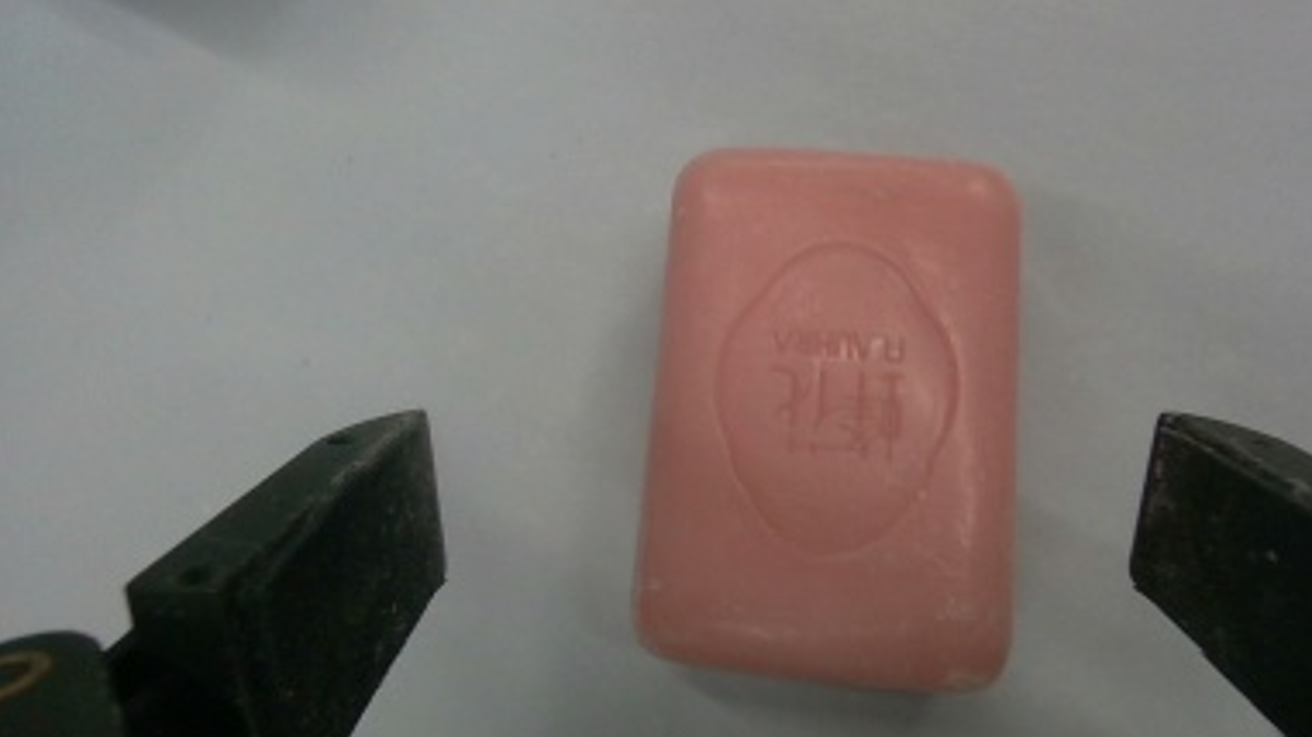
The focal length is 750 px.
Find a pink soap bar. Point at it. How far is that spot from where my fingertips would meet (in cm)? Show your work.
Where the fingertips would meet: pixel (784, 442), depth ≈ 11.2 cm
Pink soap bar: pixel (831, 525), depth ≈ 10.0 cm
Ahead = object depth − fingertip depth = 10.0 − 11.2 = -1.2 cm
Right of the fingertips ≈ 0.5 cm
Down from the fingertips ≈ 1.0 cm
Total distance = √(ahead² + right² + down²) = √((-1.2)² + 0.5² + 1.0²) = 1.6 cm
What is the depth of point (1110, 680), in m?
0.117
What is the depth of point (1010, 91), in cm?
13.5
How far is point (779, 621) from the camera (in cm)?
9.9
